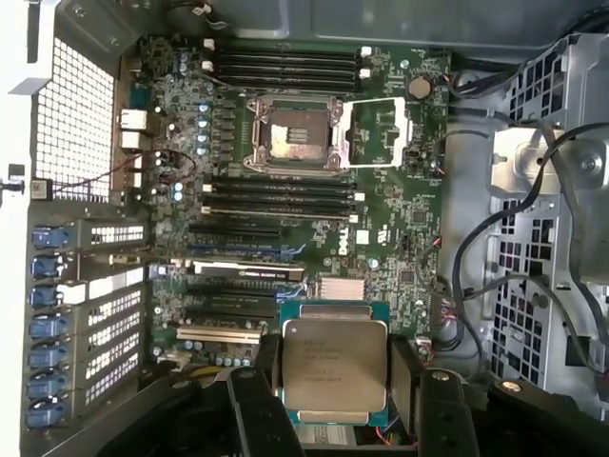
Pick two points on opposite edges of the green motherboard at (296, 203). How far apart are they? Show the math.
Real size: about 28.5 cm
Edge pixels: (149, 199), (439, 208)
Size in the image = sqrt((439 - 149)^2 + (208 - 199)^2) = 290 px
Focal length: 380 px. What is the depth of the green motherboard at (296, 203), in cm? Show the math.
Depth = focal length * real size / size in the image = 380 * 28.5 / 290 = 37.3 cm
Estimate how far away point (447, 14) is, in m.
0.31
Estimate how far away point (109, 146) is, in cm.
33.0
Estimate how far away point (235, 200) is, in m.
0.36
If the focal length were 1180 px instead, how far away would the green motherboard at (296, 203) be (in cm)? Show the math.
Depth = focal length * real size / size in the image = 1180 * 28.5 / 290 = 116.0 cm
